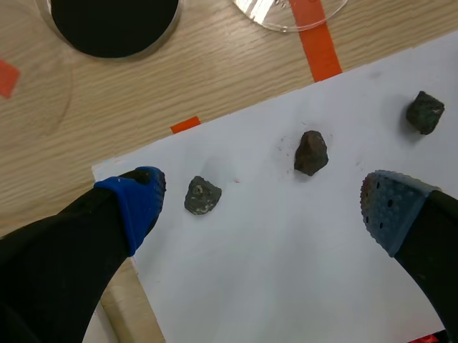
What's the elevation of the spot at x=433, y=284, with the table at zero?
Its height is 12.3 centimetres.
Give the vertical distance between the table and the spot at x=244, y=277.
It's 0.0 centimetres up.
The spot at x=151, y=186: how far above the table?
Its height is 8.5 centimetres.
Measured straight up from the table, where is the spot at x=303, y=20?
Its height is 0.0 centimetres.
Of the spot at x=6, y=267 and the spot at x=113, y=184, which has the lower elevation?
It's the spot at x=113, y=184.
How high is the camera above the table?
It's 19.5 centimetres up.
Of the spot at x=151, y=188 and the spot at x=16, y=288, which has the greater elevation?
It's the spot at x=16, y=288.
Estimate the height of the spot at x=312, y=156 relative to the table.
It's 1.9 centimetres up.
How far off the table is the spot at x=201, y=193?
It's 2.0 centimetres up.
